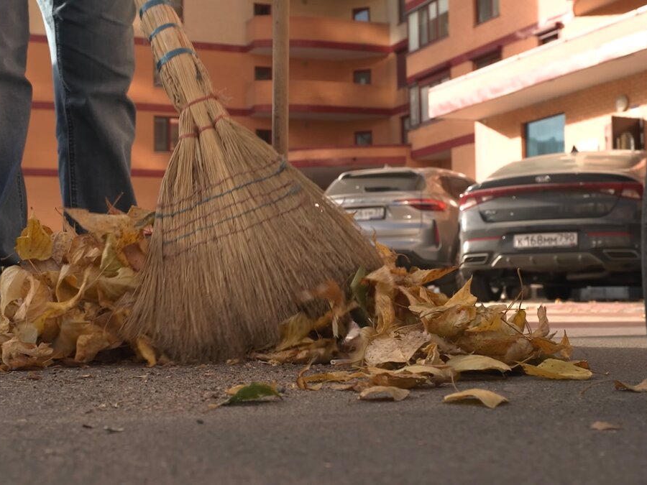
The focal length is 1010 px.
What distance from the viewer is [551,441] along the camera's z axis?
1.41 meters

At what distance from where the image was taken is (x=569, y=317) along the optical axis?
680 centimetres

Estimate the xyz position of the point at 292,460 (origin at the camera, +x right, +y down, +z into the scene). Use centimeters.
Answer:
(-4, 28, 131)

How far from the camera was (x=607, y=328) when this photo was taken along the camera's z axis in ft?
16.1

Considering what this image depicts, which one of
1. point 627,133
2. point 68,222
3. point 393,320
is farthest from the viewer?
point 627,133

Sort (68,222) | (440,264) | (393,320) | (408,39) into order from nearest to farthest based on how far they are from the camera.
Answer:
(393,320) < (68,222) < (440,264) < (408,39)

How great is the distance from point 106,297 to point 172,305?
0.30 m

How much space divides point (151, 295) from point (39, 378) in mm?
352

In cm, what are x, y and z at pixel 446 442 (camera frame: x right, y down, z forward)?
(17, 28, 142)

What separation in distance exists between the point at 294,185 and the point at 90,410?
3.44ft

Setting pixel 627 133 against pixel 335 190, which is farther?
pixel 627 133

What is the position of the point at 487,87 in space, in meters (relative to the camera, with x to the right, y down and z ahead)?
(3.42, -3.25, 21.23)

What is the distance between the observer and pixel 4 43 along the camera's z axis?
314 centimetres

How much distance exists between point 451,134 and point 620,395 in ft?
84.8

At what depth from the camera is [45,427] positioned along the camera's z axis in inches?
63.8

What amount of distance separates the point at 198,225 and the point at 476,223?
7.22 m

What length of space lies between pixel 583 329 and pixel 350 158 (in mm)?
26131

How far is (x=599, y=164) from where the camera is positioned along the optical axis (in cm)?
919

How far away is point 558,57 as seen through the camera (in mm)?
18466

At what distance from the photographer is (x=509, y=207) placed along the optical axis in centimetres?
934

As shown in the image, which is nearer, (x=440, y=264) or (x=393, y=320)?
(x=393, y=320)

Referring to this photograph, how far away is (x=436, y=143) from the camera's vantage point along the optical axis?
2834 centimetres

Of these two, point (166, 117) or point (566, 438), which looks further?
point (166, 117)
